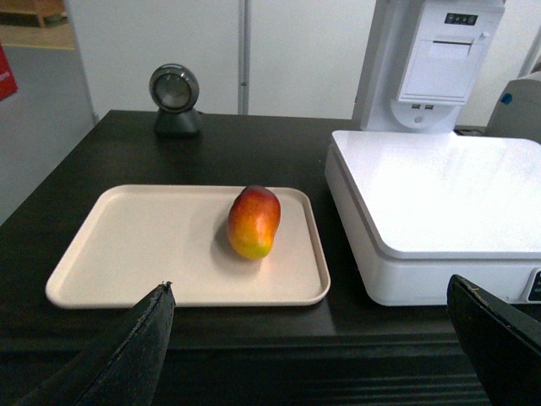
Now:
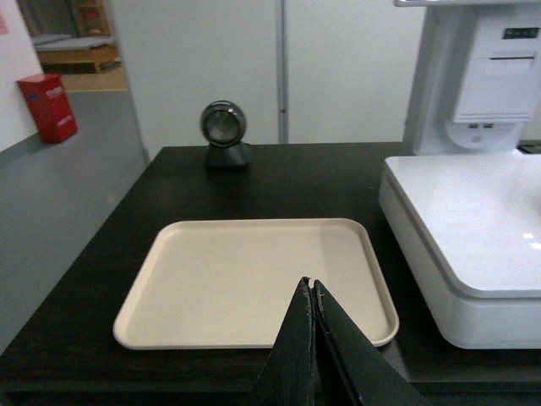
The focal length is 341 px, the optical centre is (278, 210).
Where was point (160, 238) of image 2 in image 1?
[101, 201]
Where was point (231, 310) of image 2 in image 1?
[171, 272]
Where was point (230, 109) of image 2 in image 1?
[181, 73]
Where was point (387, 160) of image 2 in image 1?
[334, 133]
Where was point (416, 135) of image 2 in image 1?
[364, 112]
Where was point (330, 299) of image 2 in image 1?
on the gripper
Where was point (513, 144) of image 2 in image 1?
[451, 126]
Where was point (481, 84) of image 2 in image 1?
[424, 65]
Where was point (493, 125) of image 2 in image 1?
[433, 107]
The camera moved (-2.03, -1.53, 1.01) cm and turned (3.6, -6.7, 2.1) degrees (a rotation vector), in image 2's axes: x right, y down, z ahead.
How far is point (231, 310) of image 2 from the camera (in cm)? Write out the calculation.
Same point in image 1: (171, 272)
Lens distortion: small
Without the rotation = (171, 272) rotated by (-3.6, 6.7, -2.1) degrees = (215, 295)
Shift in x = 215 - 231 = -16 px
Pixels from centre = 215 - 278 = -63 px
Depth = (focal length * move right - pixels from centre * move ahead) / shift = (341 * (-2.03) - (-63) * 1.01) / (-16) = (-692.23 - (-63.63)) / (-16) = -628.6 / (-16) = 39.3 cm
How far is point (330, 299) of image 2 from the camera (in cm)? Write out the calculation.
Same point in image 1: it moves with the camera, so can't triangulate
Depth ~ 8.7 cm
